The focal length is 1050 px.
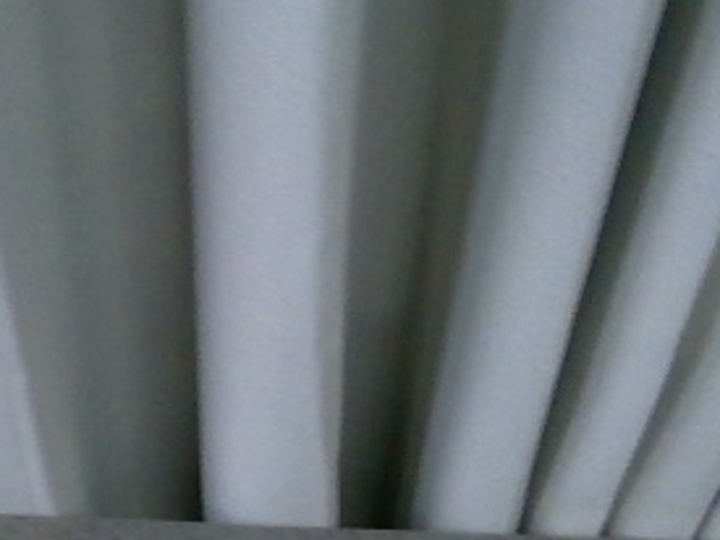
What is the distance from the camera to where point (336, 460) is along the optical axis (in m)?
0.479

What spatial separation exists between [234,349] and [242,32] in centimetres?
13.7

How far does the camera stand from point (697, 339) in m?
0.441

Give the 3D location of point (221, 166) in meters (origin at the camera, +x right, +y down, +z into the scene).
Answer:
(-0.053, -0.039, 0.397)

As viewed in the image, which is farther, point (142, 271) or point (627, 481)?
point (627, 481)

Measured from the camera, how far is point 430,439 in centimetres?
48.5

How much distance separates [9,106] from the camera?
14.47 inches

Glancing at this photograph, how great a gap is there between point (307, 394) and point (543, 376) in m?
0.097

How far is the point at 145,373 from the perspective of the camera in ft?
1.566

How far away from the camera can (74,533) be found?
47.1 cm

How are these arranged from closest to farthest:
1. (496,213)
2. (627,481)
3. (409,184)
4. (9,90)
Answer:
(9,90)
(496,213)
(409,184)
(627,481)

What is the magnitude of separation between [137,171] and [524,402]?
0.187 metres

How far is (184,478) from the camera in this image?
1.693ft

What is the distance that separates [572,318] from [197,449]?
7.54 inches

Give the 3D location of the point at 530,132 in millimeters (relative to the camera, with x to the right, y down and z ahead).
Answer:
(58, -47, 388)

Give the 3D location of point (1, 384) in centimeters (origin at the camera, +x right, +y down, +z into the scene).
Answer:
(-15.2, 4.8, 42.6)

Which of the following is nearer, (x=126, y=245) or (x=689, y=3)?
(x=689, y=3)

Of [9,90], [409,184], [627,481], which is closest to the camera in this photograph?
[9,90]

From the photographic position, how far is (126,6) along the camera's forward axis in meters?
0.390

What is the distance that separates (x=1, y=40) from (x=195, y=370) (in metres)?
0.183

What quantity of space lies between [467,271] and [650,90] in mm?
94

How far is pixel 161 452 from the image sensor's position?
50.5 cm
